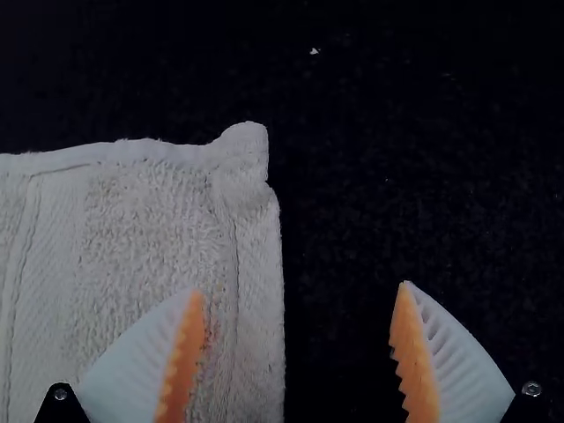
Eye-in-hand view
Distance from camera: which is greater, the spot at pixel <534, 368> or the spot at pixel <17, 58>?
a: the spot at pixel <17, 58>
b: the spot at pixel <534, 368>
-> a
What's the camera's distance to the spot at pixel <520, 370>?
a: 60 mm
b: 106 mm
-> b
